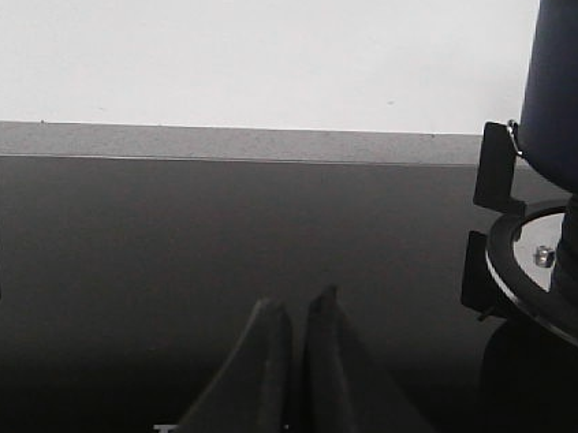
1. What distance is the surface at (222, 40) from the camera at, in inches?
It's about 20.8 in away.
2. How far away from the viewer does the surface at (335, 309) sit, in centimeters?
Around 10.1 cm.
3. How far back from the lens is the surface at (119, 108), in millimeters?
Looks like 551 mm.
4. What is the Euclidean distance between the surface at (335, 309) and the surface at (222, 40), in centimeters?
They're about 45.9 cm apart.
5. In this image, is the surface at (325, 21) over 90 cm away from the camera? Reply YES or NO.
NO
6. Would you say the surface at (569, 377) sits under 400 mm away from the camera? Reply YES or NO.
YES
